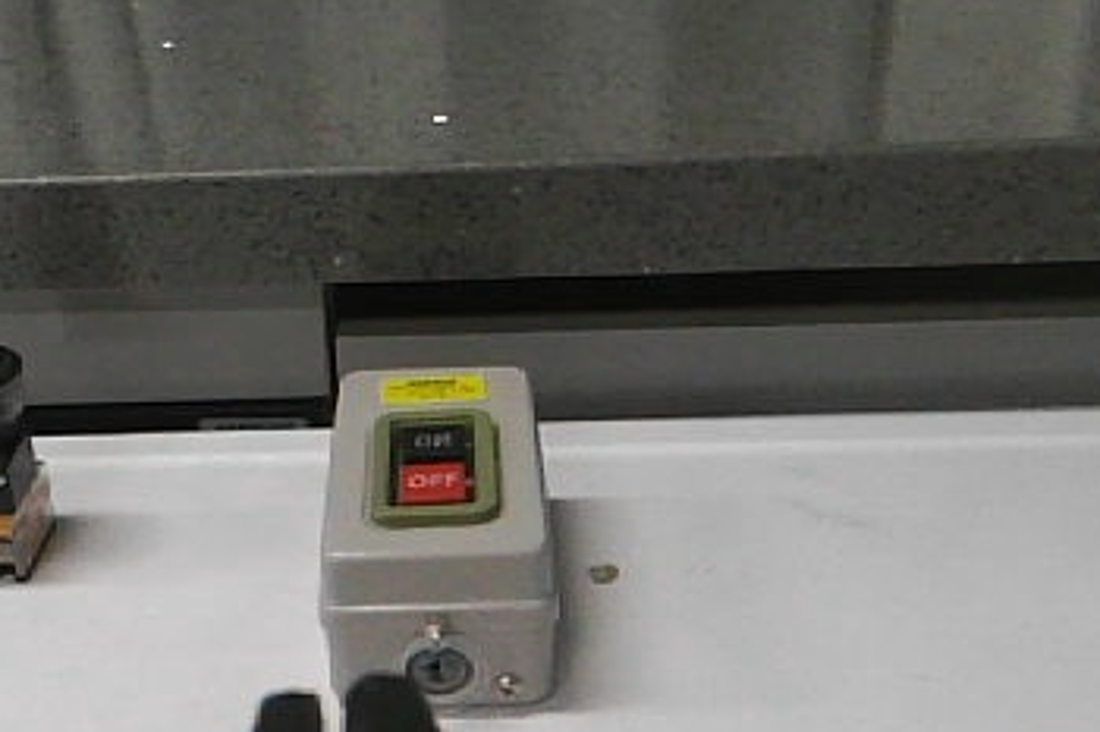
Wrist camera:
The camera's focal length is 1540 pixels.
The grey switch box at pixel (435,545) width?
=> roughly 5.6 cm
